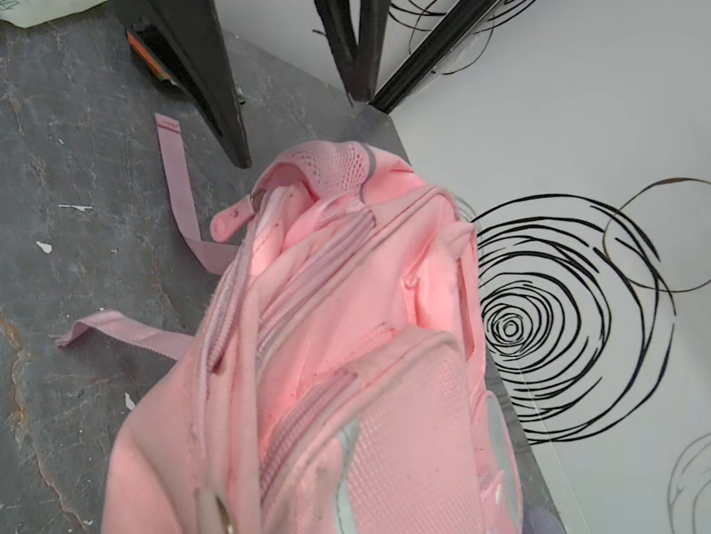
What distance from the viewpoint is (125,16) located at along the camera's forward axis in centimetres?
16.7

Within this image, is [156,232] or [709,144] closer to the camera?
[156,232]

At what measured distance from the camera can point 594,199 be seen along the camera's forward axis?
2.251 feet

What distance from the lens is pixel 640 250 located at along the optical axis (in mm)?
644

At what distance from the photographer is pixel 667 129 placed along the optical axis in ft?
2.152

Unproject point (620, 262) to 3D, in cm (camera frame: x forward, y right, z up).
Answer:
(65.4, 30.5, -0.2)

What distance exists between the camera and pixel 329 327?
0.527 ft

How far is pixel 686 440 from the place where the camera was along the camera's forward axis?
0.578m

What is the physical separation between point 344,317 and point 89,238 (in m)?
0.227

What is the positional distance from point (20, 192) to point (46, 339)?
4.22 inches

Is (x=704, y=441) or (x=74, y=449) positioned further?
(x=704, y=441)

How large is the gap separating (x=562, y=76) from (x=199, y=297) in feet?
2.037

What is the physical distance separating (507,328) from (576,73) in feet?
1.095

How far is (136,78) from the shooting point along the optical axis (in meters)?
0.413

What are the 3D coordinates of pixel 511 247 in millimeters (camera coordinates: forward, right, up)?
(733, 209, 21)

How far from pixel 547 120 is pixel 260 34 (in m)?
0.427

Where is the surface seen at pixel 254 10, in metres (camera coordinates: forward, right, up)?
(0.657, -0.151, 0.342)

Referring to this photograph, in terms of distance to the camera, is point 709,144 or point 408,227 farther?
point 709,144

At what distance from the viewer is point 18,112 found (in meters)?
0.297

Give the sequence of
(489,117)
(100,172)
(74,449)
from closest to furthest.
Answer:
(74,449) → (100,172) → (489,117)

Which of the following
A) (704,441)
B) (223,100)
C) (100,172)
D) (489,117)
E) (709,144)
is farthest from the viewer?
(489,117)

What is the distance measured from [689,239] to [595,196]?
10.7cm

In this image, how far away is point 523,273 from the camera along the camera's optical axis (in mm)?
716
